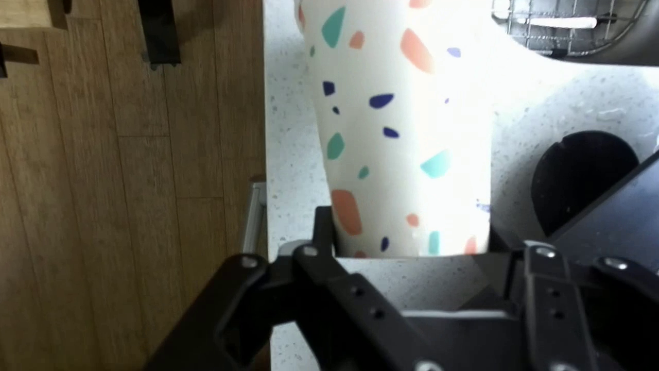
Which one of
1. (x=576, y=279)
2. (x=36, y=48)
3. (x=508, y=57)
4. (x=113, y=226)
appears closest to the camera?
(x=576, y=279)

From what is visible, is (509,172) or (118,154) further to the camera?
(118,154)

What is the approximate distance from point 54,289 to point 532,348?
1429 millimetres

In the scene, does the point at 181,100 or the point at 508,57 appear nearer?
the point at 508,57

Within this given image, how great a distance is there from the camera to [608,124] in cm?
25.9

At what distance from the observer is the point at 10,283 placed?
1126 millimetres

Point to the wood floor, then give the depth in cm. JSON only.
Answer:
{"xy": [138, 205], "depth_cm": 113.2}

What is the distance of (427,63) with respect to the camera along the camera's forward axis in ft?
0.404

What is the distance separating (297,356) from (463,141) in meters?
0.203

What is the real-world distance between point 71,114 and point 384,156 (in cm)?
117.7

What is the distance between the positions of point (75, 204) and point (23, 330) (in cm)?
45.2

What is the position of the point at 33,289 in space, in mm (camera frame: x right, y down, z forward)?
(-906, 312, 1144)

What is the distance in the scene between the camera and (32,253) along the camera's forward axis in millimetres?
1115

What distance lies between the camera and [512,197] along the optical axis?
260 millimetres

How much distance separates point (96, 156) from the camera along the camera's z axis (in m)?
1.073

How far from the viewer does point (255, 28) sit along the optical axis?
1050 millimetres

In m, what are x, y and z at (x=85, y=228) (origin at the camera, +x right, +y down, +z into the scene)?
(-0.733, 0.124, 1.123)

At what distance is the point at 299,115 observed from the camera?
21.9 cm
